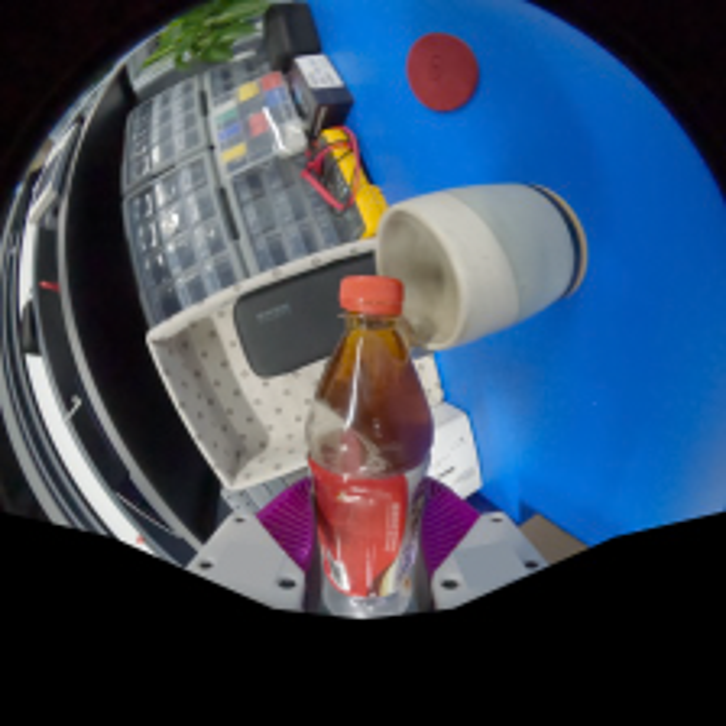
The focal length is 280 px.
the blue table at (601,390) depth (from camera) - 13.8 cm
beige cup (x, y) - (487,260)
